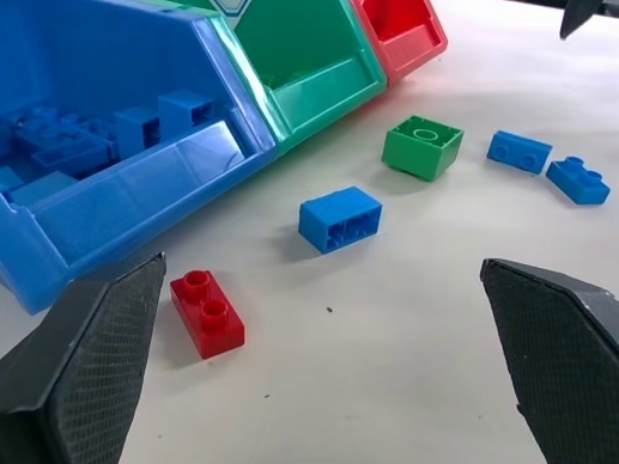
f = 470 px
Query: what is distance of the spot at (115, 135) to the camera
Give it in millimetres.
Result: Maybe 236 mm.
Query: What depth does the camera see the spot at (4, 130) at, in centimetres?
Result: It's 23.7 cm away.
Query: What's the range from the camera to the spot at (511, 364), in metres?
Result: Estimated at 0.093 m.
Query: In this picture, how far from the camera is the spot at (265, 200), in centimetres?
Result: That's 22.9 cm.
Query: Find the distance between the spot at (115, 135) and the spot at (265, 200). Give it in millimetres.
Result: About 84 mm, straight-line.
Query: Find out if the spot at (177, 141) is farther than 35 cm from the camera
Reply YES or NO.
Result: NO
